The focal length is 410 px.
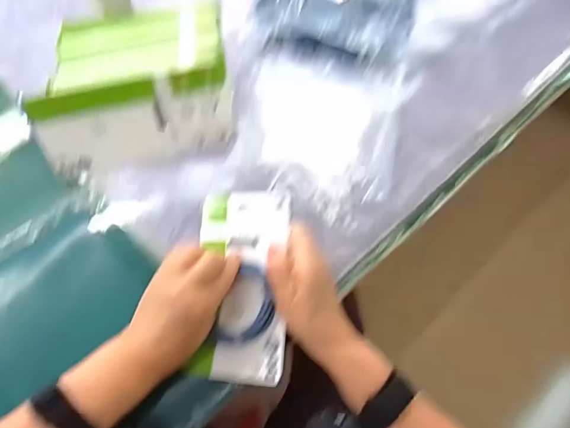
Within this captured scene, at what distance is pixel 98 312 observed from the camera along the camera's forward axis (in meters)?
0.445

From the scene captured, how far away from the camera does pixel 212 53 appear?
1.532 ft

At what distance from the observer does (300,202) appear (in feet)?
1.596

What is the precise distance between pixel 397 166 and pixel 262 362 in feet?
0.925

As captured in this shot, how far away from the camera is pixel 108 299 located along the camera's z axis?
451mm

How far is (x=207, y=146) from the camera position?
51.9 cm

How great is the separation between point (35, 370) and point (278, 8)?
1.649ft

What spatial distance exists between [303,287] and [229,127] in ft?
0.808

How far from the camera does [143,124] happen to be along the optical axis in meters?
0.482

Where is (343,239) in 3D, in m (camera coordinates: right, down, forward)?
(0.067, 0.029, 0.466)

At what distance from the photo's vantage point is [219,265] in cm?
37.1

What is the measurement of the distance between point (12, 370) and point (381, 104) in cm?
52.5

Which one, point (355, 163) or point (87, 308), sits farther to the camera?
point (355, 163)

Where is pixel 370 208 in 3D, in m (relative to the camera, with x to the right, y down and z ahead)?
(0.100, -0.006, 0.479)

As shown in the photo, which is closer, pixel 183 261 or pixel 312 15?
pixel 183 261

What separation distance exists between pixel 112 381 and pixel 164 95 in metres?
0.302

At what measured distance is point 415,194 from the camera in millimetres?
495

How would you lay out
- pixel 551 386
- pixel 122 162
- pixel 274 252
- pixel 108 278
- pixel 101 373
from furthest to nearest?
pixel 551 386, pixel 122 162, pixel 108 278, pixel 274 252, pixel 101 373

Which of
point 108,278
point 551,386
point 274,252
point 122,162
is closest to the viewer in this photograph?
point 274,252

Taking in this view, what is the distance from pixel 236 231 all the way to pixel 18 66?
0.412 m

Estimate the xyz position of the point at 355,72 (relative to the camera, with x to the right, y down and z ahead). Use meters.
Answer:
(0.100, -0.200, 0.576)

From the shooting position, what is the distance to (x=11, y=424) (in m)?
0.320
